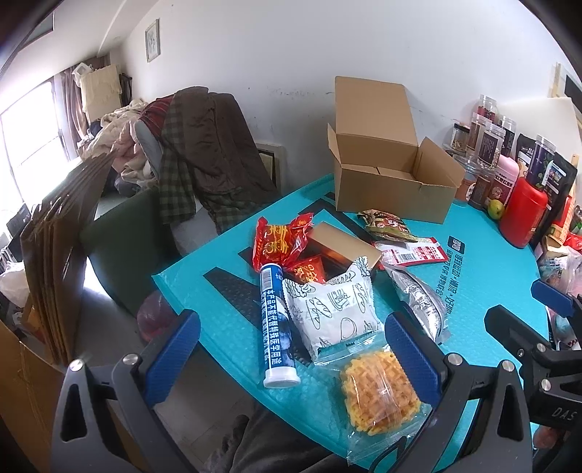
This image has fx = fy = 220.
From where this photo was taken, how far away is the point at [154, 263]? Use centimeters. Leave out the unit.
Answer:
91.5
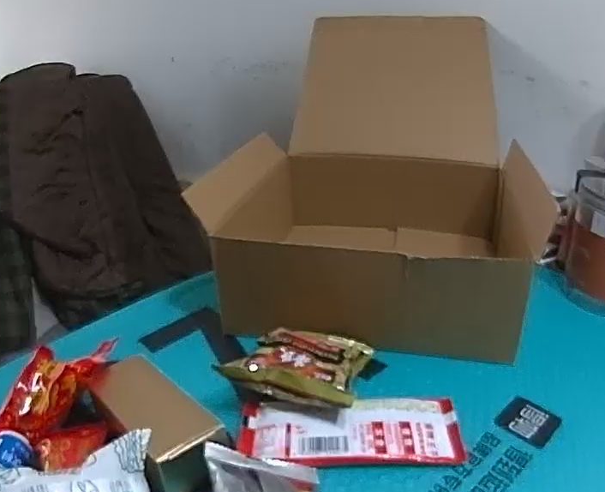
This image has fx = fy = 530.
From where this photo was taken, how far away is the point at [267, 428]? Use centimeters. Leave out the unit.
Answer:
30.5
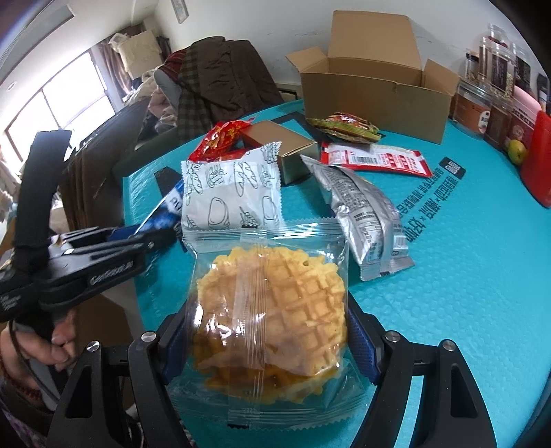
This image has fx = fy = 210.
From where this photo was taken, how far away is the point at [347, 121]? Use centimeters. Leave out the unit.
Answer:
21.5
